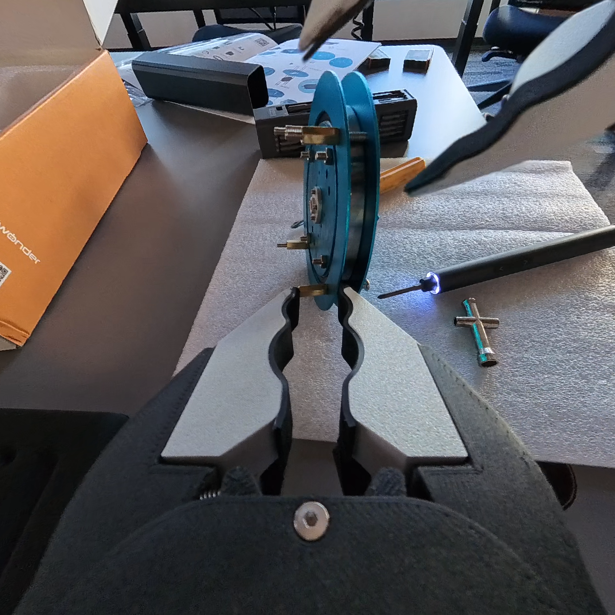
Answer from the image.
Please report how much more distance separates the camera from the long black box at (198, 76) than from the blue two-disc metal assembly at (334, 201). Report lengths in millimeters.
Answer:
255 mm
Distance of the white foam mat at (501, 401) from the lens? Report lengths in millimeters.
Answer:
155 mm
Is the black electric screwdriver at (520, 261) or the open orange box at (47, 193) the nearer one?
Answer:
The black electric screwdriver
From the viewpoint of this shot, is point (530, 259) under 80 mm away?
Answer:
No
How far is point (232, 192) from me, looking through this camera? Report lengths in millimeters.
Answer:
296 mm
